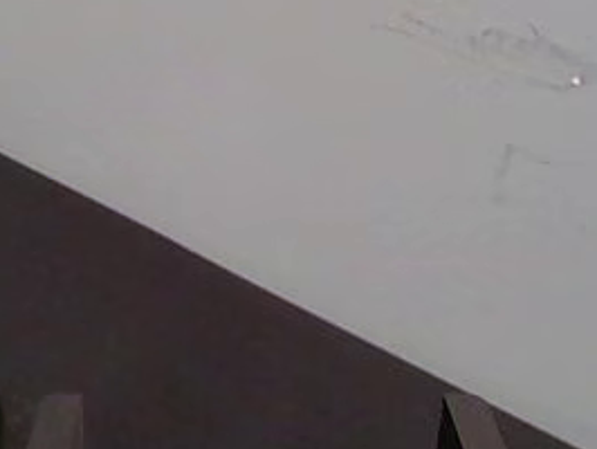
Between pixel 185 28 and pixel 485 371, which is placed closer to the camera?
pixel 185 28

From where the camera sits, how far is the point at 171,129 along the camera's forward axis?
423 mm

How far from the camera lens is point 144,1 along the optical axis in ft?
1.309

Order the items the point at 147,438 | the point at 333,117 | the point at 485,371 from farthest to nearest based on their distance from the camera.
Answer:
the point at 485,371
the point at 333,117
the point at 147,438

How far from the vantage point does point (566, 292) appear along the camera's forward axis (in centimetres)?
41.2

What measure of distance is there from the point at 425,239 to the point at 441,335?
5.1 centimetres

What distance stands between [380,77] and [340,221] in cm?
7.3

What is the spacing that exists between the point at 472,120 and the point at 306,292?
0.394ft

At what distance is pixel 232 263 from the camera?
446 millimetres

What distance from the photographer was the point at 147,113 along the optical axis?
423 millimetres

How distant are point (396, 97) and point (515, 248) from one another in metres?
0.087

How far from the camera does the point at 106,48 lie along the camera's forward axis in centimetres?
41.3

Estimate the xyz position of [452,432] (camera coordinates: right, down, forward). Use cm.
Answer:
(2.9, 4.0, 17.6)

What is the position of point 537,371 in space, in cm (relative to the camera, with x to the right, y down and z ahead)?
(11.2, 6.9, 43.3)

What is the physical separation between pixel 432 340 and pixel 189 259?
12.4 centimetres

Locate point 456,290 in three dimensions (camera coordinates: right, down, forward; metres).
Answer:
(0.073, 0.030, 0.425)

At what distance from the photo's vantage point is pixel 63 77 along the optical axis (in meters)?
0.426

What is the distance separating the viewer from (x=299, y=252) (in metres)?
0.435

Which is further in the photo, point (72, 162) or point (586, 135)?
point (72, 162)

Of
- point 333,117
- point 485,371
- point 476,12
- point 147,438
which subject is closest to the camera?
point 147,438

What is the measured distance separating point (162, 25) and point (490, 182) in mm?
165

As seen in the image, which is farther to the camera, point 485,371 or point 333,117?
point 485,371

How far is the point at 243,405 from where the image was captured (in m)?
0.370
